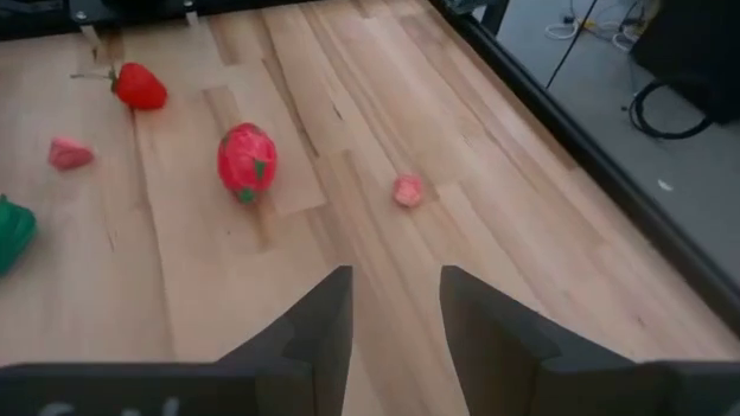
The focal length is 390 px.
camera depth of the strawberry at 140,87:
34.9 cm
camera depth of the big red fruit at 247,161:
29.0 cm
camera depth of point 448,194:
34.7 cm
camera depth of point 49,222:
29.1 cm
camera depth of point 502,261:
31.4 cm
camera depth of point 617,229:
34.6 cm
